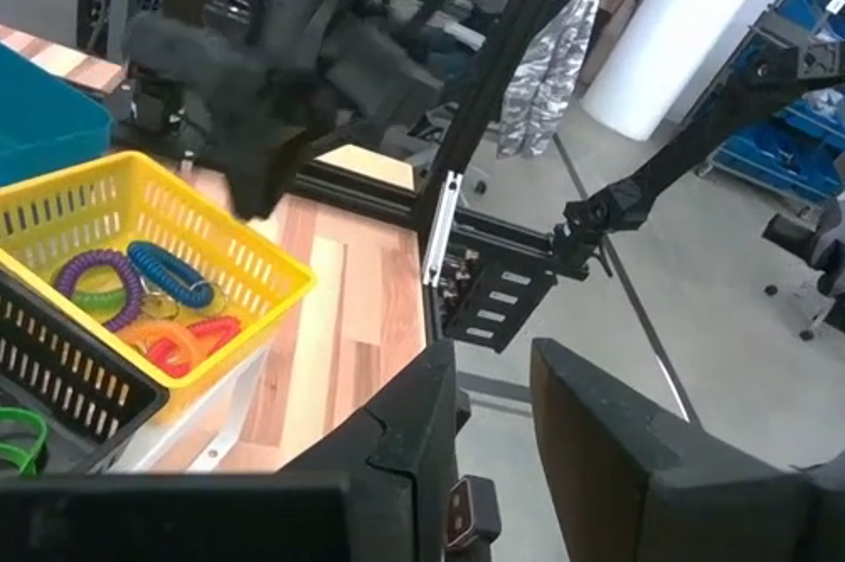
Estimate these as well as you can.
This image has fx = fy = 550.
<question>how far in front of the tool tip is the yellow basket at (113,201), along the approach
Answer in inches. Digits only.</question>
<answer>9.4</answer>
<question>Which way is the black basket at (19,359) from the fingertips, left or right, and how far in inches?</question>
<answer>left: 8.7</answer>
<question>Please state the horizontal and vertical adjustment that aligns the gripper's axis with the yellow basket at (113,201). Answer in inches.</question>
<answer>left: 8.8; down: 0.9</answer>
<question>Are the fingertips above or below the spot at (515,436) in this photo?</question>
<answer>above</answer>
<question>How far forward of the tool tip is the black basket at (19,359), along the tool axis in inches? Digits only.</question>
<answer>5.3</answer>
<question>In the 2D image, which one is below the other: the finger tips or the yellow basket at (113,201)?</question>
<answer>the finger tips</answer>
